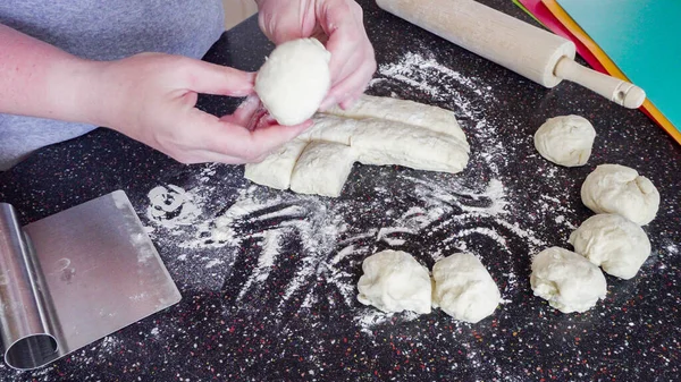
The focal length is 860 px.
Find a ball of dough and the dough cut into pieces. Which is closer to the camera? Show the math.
Ball of dough: pixel (294, 81), depth ≈ 66.5 cm
Dough cut into pieces: pixel (366, 146), depth ≈ 78.5 cm
Depths: 66.5 < 78.5
Answer: ball of dough
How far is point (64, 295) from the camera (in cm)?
70.7
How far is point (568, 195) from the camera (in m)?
0.768
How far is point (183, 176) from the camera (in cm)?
79.8
